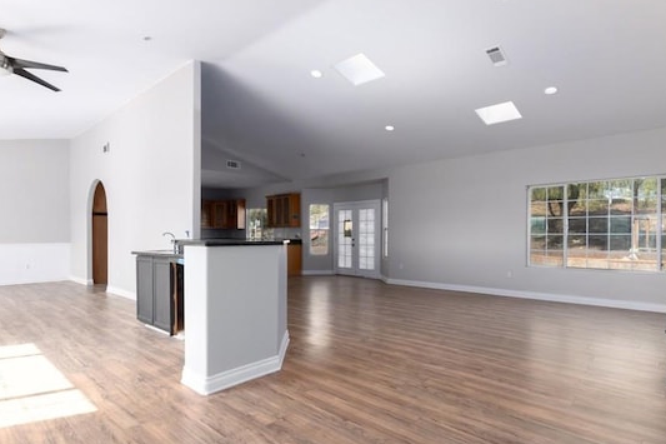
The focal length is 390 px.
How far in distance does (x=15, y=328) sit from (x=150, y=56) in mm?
3598

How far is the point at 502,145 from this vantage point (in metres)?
6.97

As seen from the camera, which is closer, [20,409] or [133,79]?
[20,409]

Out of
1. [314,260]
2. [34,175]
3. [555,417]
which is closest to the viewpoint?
[555,417]

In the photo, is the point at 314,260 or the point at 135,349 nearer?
the point at 135,349

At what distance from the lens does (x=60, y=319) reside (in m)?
4.93

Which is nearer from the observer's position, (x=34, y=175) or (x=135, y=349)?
(x=135, y=349)

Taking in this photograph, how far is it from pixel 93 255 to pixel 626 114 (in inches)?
397

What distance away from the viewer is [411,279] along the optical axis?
8.62 m

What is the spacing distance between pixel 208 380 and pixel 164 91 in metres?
4.48

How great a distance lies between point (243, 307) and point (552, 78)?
4628 mm

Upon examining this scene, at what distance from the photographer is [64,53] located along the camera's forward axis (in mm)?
4579

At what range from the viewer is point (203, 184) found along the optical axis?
12.2m

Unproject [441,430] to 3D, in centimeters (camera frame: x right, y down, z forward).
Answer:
(62, 120, 216)

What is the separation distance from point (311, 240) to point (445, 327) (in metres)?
6.54

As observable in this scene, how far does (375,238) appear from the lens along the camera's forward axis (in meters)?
9.96

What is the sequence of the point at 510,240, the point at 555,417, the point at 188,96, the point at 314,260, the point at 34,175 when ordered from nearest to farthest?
the point at 555,417
the point at 188,96
the point at 510,240
the point at 34,175
the point at 314,260

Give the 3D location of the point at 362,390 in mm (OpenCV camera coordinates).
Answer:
(215, 1209, 2716)

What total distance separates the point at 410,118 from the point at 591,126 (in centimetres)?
272

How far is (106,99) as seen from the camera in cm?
639

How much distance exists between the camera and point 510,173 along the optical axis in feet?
23.4

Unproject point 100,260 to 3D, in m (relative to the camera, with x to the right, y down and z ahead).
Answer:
(-5.17, 0.87, 8.58)

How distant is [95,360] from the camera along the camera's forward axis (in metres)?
3.34
